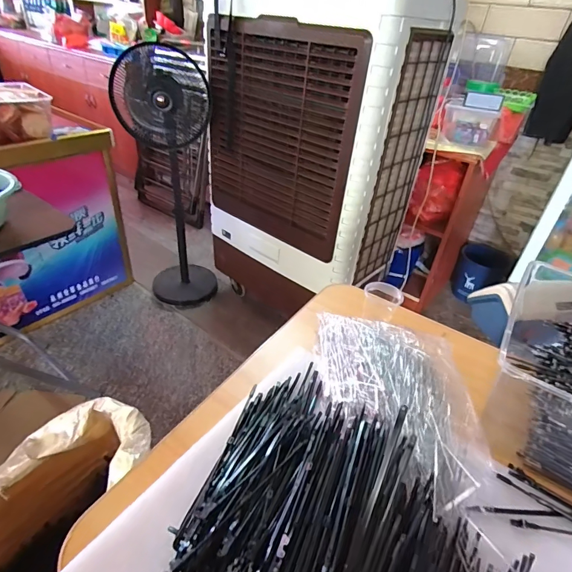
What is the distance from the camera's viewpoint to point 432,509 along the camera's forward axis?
14.37 inches

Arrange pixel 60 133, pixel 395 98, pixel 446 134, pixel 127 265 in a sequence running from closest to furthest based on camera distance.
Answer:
pixel 395 98 → pixel 60 133 → pixel 446 134 → pixel 127 265

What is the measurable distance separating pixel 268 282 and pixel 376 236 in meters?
0.641

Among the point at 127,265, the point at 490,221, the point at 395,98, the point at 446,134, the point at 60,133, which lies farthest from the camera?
the point at 490,221

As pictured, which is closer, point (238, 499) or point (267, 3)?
point (238, 499)

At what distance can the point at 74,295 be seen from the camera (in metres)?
1.614

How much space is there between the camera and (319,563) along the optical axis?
0.307 metres

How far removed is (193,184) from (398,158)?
1.369m

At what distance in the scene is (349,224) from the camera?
114.3cm

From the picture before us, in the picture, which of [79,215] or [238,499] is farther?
[79,215]

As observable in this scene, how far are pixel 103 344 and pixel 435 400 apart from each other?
1395mm

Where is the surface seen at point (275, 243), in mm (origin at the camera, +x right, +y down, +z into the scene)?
(-38, -152, 1355)

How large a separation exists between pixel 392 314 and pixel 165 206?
2362 millimetres

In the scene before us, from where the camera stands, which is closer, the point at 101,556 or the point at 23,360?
the point at 101,556

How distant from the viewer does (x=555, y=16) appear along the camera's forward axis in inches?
59.14

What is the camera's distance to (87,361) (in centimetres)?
144.6

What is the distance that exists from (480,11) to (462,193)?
829 mm

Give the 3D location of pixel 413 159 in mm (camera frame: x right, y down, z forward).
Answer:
(411, -407, 1201)

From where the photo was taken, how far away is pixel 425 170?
145.4cm

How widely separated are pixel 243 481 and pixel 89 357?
51.83 inches

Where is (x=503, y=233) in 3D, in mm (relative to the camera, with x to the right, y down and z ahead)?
(1108, -270, 1904)

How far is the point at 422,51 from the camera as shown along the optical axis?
0.973 metres

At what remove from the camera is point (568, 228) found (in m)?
1.488
